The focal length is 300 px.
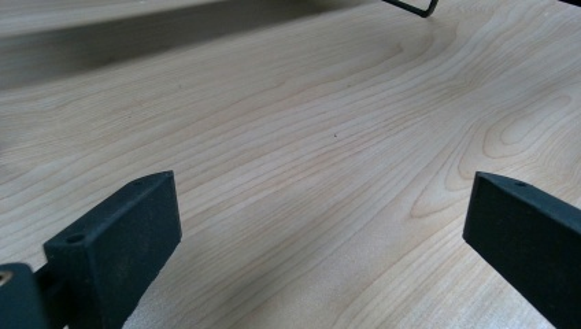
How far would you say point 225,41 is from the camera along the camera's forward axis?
24.2 centimetres

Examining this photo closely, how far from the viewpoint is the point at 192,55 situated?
0.738 ft

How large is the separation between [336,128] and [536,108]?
157 millimetres

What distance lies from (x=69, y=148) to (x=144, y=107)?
0.046 meters

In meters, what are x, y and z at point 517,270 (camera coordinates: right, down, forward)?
(0.056, 0.026, 0.073)

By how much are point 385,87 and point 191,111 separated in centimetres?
13.7

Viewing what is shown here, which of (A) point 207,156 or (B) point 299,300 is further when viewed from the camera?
(A) point 207,156

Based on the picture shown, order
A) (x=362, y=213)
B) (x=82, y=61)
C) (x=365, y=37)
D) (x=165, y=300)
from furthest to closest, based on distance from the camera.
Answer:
(x=365, y=37) > (x=82, y=61) > (x=362, y=213) > (x=165, y=300)

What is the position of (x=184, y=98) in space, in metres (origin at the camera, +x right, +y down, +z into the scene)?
(-0.068, -0.043, 0.191)

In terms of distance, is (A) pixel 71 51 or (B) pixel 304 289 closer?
(B) pixel 304 289

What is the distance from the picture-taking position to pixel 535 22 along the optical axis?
1.053 ft

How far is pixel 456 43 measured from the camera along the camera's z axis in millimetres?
276

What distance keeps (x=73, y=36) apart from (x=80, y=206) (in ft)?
0.558

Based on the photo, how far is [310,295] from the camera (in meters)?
0.116

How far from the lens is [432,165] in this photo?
16.8 cm

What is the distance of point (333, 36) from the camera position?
0.864ft

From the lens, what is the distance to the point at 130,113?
0.587 ft

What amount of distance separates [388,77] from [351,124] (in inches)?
2.71

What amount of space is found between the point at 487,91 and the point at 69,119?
0.286m

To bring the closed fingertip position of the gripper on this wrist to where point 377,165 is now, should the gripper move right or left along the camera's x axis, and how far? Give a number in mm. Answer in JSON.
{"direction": "right", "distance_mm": 38}

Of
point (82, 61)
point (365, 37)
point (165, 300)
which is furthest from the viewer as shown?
point (365, 37)

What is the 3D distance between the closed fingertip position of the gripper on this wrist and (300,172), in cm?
4.3

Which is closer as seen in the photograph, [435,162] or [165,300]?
[165,300]

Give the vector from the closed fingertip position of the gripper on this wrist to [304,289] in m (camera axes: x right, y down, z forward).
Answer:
(-0.004, 0.042, 0.004)

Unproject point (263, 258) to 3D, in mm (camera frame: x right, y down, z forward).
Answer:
(-11, 39, 125)

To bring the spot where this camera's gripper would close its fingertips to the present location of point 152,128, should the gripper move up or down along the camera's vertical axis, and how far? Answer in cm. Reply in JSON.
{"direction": "up", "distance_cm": 2.9}

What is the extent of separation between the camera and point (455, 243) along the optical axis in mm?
136
